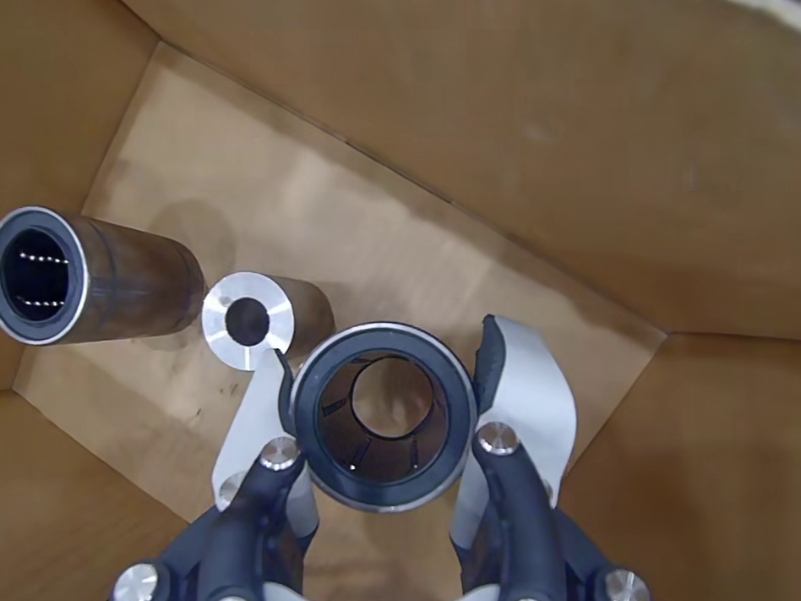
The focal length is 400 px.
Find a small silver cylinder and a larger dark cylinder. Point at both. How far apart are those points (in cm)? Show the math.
Small silver cylinder: pixel (248, 317), depth ≈ 15.9 cm
Larger dark cylinder: pixel (39, 272), depth ≈ 15.8 cm
Gap in the image plane ≈ 8.9 cm
Depth gap = 15.9 − 15.8 = 0.1 cm
Distance = √(gap in the image plane² + depth gap²) = √(8.9² + 0.1²) = 8.9 cm
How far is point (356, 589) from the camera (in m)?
0.205
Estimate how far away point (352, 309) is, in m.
0.194
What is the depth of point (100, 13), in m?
0.166
